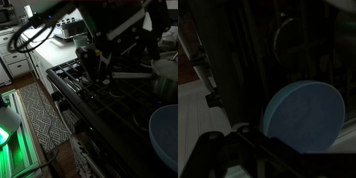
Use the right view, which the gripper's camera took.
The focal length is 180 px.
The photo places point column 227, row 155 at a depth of 113 mm.
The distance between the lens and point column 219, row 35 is 290 mm.
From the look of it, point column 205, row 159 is 90 mm from the camera.
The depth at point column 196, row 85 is 1178 mm.
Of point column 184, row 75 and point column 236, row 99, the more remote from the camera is point column 184, row 75.
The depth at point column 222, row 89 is 335 mm.
